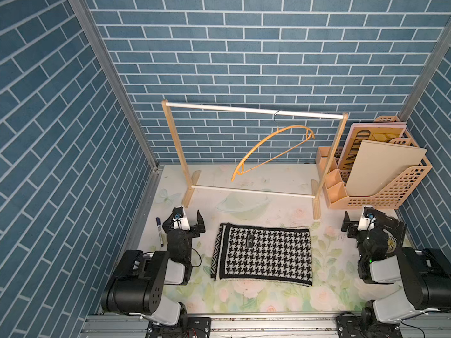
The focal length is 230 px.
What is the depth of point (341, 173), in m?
1.102
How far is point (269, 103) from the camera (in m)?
1.002
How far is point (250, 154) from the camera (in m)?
0.792
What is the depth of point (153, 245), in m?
0.949
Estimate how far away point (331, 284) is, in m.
0.855
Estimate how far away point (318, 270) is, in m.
0.881
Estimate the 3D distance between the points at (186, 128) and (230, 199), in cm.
39.8
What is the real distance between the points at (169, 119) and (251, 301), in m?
0.698
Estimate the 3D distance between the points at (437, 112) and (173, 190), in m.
1.130
